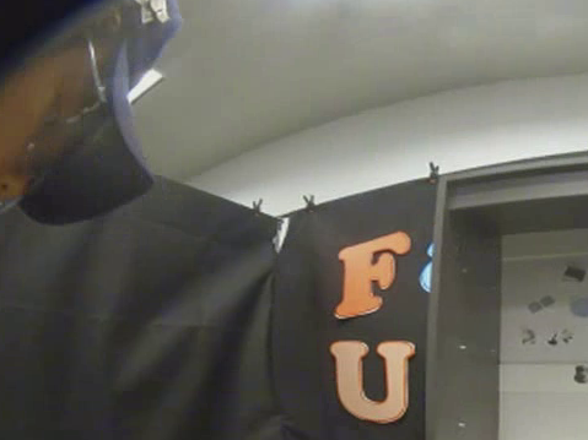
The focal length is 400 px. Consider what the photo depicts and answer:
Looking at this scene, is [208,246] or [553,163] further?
[208,246]

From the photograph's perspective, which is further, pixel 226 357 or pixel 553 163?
pixel 226 357

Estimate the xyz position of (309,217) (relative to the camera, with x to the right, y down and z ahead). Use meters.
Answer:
(0.063, -0.010, 1.617)

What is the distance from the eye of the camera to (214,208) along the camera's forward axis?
1.51m

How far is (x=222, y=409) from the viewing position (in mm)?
1177

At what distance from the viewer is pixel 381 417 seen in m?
0.99

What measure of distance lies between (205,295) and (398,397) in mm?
735

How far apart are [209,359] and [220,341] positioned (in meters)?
0.08

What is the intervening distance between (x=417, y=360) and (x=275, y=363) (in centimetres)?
56.4

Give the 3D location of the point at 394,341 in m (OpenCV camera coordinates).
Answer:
(0.277, 0.394, 1.067)

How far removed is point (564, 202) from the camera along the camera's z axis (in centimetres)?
54.8

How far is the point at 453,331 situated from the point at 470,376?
0.12 metres

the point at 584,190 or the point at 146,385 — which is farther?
the point at 146,385

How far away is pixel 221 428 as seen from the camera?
1141mm

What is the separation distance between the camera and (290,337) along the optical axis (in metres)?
1.36

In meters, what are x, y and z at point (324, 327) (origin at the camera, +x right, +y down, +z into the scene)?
(0.093, 0.400, 1.283)

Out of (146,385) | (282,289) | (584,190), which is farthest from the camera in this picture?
(282,289)

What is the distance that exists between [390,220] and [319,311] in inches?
16.59

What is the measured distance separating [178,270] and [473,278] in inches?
37.91

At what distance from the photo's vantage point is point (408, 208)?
4.207 feet

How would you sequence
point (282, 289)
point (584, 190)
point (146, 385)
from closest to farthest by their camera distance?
point (584, 190) < point (146, 385) < point (282, 289)

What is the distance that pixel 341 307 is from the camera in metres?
1.27

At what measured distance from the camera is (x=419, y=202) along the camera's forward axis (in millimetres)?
1265
